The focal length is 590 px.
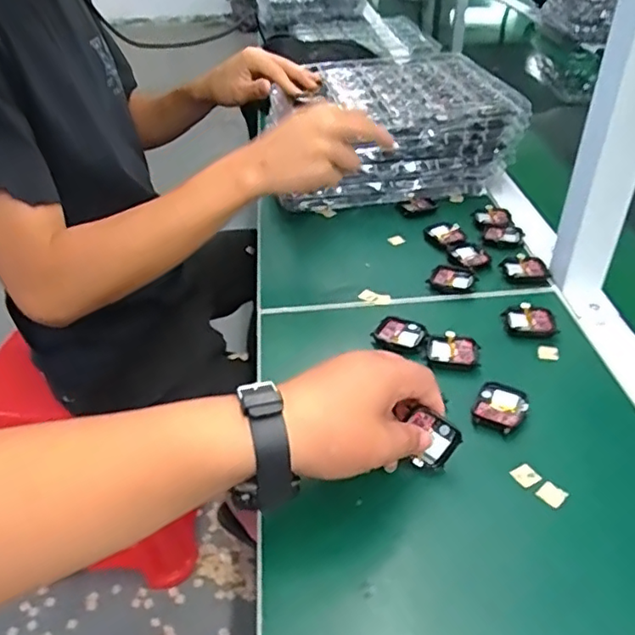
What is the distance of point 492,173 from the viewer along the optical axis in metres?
0.744

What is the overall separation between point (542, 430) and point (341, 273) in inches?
10.61

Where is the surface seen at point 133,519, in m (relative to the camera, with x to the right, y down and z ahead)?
(-0.103, 0.113, 0.329)

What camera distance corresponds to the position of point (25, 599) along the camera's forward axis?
1093mm

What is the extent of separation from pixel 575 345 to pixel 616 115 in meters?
0.195

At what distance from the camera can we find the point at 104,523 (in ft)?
1.060

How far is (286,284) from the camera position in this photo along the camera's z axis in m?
0.618

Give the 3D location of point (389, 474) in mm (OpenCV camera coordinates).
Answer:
(50, 111, 413)

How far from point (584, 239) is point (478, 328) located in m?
0.131

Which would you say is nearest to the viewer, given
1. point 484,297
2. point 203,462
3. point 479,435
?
point 203,462

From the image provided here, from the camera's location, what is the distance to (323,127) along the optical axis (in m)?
0.569

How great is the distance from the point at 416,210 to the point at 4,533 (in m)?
0.554

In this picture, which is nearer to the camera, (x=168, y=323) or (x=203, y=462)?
(x=203, y=462)

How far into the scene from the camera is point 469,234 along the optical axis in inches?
26.08

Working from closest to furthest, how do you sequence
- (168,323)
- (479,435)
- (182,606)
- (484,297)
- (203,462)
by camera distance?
(203,462) → (479,435) → (484,297) → (168,323) → (182,606)

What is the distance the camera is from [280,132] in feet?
1.911

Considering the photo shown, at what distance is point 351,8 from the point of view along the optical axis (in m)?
1.512

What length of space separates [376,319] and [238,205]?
0.184 meters

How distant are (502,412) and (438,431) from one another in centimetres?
7.1

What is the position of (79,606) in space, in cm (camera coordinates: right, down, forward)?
(-43.6, 52.9, 107.5)

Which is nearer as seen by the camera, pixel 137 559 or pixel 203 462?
pixel 203 462

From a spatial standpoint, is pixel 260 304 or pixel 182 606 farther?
pixel 182 606

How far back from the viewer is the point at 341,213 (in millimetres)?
736
